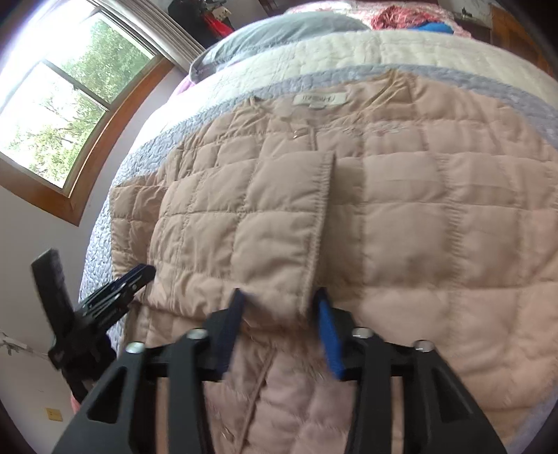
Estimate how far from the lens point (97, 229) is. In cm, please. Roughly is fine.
Around 49 cm.
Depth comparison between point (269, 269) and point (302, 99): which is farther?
Point (302, 99).
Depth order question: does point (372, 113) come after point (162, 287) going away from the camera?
No.
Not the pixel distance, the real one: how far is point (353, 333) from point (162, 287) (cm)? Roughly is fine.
Around 17 cm.
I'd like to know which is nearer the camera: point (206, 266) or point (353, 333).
Point (353, 333).
